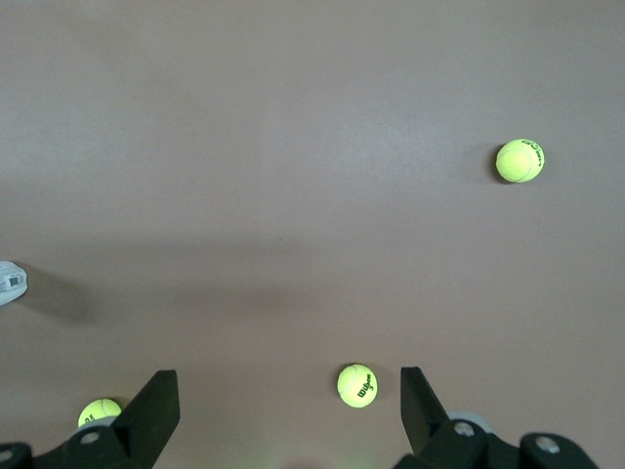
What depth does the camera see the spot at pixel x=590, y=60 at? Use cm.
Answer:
Roughly 59.8 cm
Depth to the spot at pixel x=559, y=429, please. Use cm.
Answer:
Roughly 68.4 cm
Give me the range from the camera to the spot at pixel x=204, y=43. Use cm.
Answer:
Roughly 61.2 cm
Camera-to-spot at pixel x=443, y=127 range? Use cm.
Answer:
Roughly 61.9 cm
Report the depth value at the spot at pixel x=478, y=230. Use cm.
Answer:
Roughly 64.0 cm
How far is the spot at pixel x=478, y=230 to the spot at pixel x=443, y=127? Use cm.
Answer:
Roughly 18.2 cm
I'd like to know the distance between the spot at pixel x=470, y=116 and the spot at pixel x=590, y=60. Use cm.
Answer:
Roughly 20.5 cm
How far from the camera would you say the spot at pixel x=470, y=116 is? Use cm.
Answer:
Roughly 61.6 cm
